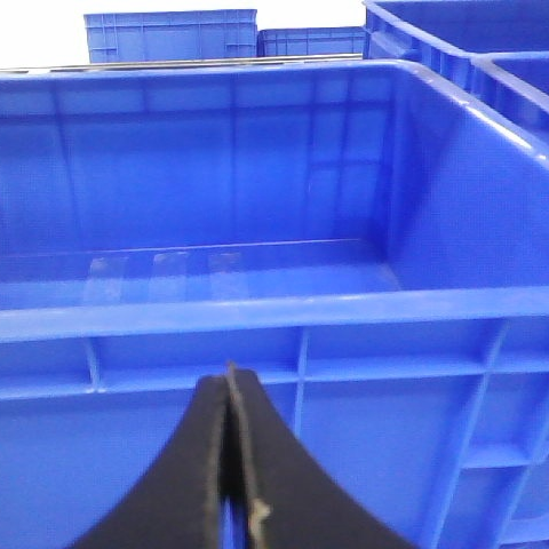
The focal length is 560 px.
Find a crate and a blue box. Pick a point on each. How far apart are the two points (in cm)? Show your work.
Crate: pixel (214, 33), depth ≈ 122.0 cm
Blue box: pixel (333, 39), depth ≈ 143.5 cm
Difference across the image ≈ 30.7 cm
Depth difference = 143.5 - 122.0 = 21.5 cm
Total distance = √(difference across the image² + depth difference²) = √(30.7² + 21.5²) = 37.5 cm
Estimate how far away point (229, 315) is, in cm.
16.6
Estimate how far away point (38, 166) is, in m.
0.45
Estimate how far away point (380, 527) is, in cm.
6.5
